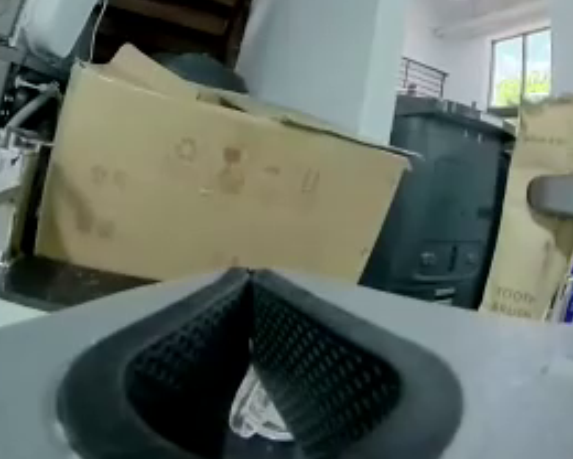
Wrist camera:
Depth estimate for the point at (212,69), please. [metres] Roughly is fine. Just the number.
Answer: 1.2
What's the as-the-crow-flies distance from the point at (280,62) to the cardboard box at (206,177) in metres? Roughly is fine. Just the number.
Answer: 1.1
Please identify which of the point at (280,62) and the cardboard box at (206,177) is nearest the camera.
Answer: cardboard box at (206,177)
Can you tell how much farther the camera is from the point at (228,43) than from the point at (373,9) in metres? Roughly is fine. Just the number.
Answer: 1.3
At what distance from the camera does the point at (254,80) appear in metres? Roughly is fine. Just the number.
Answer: 1.7
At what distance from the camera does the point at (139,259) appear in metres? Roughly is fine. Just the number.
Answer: 0.5
